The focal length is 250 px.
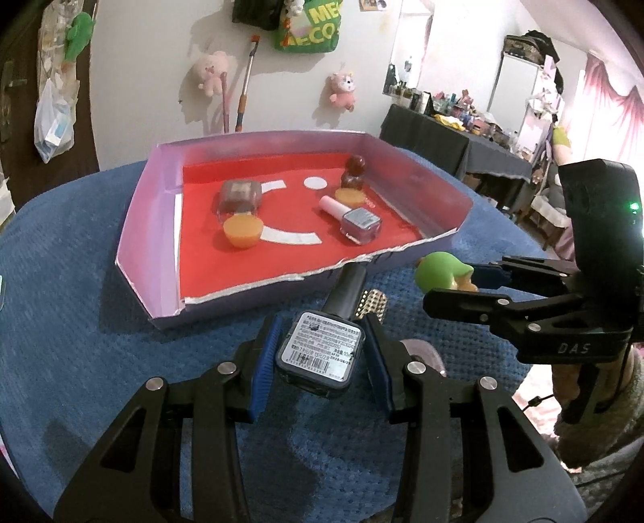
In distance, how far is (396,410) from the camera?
0.06m

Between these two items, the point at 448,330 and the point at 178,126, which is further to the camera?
the point at 178,126

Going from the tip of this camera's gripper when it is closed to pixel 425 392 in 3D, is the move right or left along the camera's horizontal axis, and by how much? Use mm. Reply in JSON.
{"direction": "right", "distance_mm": 33}

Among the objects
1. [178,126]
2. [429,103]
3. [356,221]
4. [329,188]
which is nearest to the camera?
[356,221]

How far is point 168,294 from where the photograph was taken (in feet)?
0.56

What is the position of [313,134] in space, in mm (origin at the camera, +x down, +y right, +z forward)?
(-177, -9, 328)

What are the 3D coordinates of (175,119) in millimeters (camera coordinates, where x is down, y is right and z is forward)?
(-723, -757, 998)

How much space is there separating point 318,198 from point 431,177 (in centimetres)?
14.6

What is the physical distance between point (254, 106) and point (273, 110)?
0.368 feet

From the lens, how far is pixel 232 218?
0.731ft

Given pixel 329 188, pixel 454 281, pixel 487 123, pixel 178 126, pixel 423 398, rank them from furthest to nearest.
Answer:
pixel 487 123, pixel 178 126, pixel 329 188, pixel 454 281, pixel 423 398

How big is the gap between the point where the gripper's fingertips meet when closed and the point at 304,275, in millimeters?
35

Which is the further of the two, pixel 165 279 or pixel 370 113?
pixel 370 113

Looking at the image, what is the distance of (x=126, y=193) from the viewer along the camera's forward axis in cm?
26.8

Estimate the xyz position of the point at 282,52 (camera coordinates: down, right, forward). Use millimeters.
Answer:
(-1073, -192, 964)

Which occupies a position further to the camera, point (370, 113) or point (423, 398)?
point (370, 113)

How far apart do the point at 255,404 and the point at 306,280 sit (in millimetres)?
101

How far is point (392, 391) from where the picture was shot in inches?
2.74

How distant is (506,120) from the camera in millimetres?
1593

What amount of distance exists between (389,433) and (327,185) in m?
0.30

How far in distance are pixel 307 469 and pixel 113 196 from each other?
39.3cm

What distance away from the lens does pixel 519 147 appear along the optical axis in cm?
140.9

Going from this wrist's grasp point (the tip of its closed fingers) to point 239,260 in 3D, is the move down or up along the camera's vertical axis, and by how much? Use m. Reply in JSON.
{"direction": "up", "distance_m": 0.032}

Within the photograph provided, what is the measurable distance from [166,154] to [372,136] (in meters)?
0.30

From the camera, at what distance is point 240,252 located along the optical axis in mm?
216

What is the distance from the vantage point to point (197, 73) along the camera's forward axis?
0.83m

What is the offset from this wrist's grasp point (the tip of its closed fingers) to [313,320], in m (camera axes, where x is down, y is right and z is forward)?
(-0.006, -0.003, -0.020)
